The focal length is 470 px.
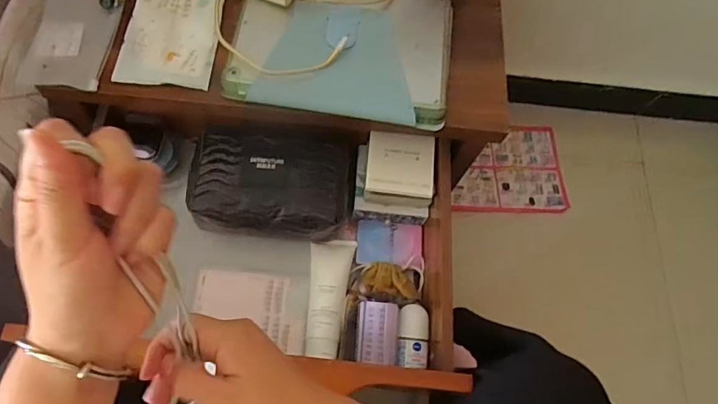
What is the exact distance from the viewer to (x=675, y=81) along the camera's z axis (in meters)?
1.280

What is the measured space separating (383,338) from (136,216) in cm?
36.2

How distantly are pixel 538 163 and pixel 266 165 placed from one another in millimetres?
716

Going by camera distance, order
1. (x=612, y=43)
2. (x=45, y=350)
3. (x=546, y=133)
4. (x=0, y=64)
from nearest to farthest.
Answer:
(x=45, y=350)
(x=0, y=64)
(x=546, y=133)
(x=612, y=43)

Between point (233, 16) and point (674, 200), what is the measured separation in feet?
3.318

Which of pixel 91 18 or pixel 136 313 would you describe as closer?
pixel 136 313

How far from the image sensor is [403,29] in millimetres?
579

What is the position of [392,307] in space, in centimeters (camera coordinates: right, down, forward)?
(3.5, 12.0, 53.6)

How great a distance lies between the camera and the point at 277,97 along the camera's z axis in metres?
0.529

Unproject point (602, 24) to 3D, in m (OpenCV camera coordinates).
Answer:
(0.677, -0.501, 1.450)

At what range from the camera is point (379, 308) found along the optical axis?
535mm

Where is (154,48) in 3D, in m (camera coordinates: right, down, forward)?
(-0.241, -0.180, 0.533)

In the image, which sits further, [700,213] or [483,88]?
[700,213]

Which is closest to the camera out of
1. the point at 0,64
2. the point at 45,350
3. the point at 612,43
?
the point at 45,350

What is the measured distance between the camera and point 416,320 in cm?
55.2

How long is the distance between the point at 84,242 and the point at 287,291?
15.81 inches

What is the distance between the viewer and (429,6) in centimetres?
59.9

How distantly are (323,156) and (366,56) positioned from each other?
12.6 cm

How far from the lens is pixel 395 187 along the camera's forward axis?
0.579 meters

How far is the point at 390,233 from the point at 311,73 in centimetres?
22.9

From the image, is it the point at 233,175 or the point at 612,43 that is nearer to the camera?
the point at 233,175

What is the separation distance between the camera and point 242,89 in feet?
1.704

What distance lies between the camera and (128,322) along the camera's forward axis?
22.8cm
